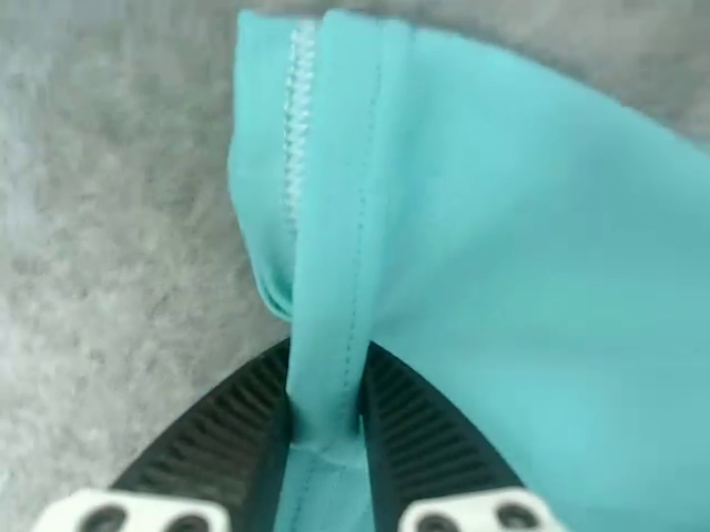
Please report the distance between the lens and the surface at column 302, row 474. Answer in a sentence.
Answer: Seen from the camera, the surface at column 302, row 474 lies at a depth of 130mm.
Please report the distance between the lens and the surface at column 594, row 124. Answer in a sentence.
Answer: Seen from the camera, the surface at column 594, row 124 lies at a depth of 117mm.
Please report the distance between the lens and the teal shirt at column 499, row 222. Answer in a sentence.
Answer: Seen from the camera, the teal shirt at column 499, row 222 lies at a depth of 124mm.
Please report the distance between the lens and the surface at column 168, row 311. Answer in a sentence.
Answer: Seen from the camera, the surface at column 168, row 311 lies at a depth of 141mm.
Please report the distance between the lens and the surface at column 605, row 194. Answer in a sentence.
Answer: Seen from the camera, the surface at column 605, row 194 lies at a depth of 122mm.
